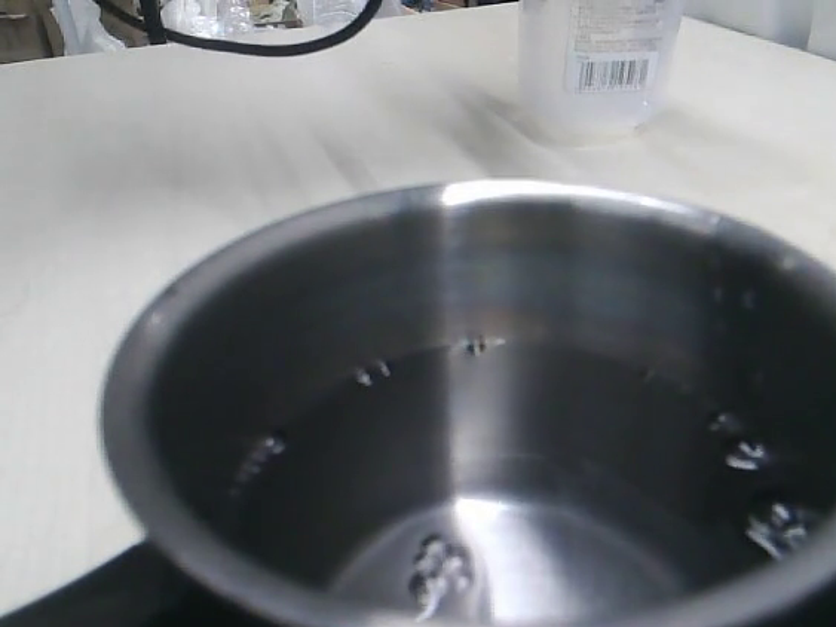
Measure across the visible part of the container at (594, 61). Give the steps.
Physical span: about 6.8 cm
Edge pixels: (518, 70), (665, 70)
Span in pixels = 665 - 518 = 147 px
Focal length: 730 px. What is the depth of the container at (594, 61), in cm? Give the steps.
Distance from the camera = focal length * physical span / span in pixels = 730 * 6.8 / 147 = 33.8 cm
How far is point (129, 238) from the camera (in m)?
0.271
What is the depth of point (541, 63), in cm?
32.6
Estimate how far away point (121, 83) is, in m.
0.436
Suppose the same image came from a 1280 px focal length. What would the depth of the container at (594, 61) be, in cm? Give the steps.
Distance from the camera = focal length * physical span / span in pixels = 1280 * 6.8 / 147 = 59.2 cm
